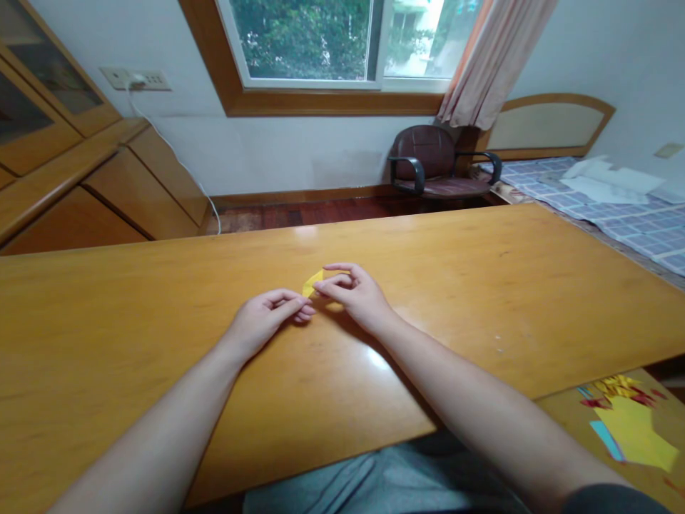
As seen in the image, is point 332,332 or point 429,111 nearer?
point 332,332

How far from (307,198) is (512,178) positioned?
1.431m

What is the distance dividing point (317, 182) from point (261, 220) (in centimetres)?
57.6

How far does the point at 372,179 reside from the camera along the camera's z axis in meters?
1.766

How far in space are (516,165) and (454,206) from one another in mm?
538

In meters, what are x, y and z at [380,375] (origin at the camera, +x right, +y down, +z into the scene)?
(0.052, 0.213, 0.301)

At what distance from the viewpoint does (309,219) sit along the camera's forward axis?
1.700m

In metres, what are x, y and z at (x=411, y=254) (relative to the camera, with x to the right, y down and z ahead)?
(0.148, -0.007, 0.466)

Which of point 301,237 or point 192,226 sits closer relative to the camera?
point 301,237

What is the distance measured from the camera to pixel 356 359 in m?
0.317

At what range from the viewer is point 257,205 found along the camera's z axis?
1763mm

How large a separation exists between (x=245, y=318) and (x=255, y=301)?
0.097 ft

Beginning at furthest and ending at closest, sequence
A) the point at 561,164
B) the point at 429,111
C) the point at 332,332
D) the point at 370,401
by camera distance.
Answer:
1. the point at 561,164
2. the point at 429,111
3. the point at 332,332
4. the point at 370,401

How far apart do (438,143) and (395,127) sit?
0.318 metres

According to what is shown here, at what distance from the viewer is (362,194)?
6.146 ft

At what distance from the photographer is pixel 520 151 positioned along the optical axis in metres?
1.769

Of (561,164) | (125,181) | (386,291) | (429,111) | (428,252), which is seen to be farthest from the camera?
(561,164)

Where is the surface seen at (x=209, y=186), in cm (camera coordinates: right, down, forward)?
(-90.4, -63.9, 157.0)

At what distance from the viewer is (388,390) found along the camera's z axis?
288 mm

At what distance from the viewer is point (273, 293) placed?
0.320 meters

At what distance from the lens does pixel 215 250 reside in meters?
0.471

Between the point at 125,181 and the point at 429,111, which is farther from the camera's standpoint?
the point at 429,111

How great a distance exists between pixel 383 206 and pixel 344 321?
167.7cm
